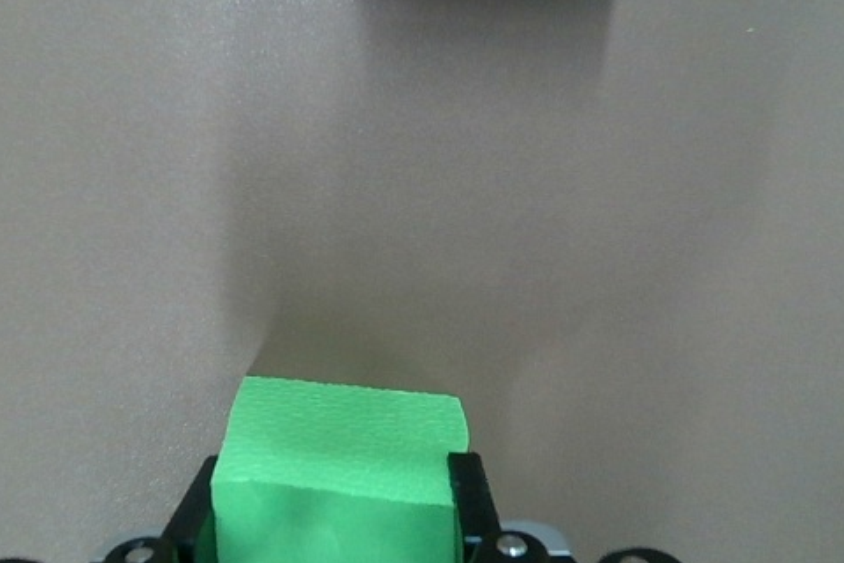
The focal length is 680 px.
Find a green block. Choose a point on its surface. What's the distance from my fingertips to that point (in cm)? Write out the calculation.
Where the fingertips would meet: pixel (342, 486), depth ≈ 16.4 cm
Green block: pixel (331, 482), depth ≈ 12.9 cm
Ahead = object depth - fingertip depth = 12.9 - 16.4 = -3.5 cm
Right of the fingertips ≈ 0.0 cm
Down from the fingertips ≈ -1.3 cm
Total distance = √(ahead² + right² + down²) = √((-3.5)² + 0.0² + (-1.3)²) = 3.7 cm
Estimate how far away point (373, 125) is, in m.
0.179
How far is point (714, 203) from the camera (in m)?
0.185
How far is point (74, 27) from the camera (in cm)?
17.3
